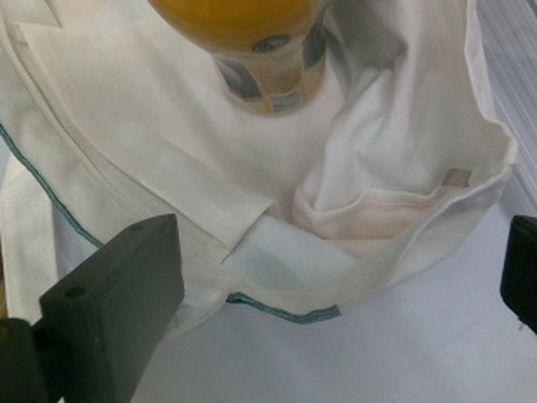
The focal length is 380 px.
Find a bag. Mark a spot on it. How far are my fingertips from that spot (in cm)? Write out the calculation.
Where the fingertips would meet: at (336, 230), depth ≈ 11.2 cm
Bag: at (324, 197), depth ≈ 17.9 cm
Forward = object depth − fingertip depth = 17.9 − 11.2 = 6.7 cm
Right of the fingertips ≈ -0.1 cm
Down from the fingertips ≈ -1.2 cm
Straight-line distance = √(forward² + right² + down²) = √(6.7² + (-0.1)² + (-1.2)²) = 6.8 cm
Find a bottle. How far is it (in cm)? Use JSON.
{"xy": [259, 35], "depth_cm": 10.2}
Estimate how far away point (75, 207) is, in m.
0.143
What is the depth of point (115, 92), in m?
0.205
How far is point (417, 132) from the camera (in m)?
0.169
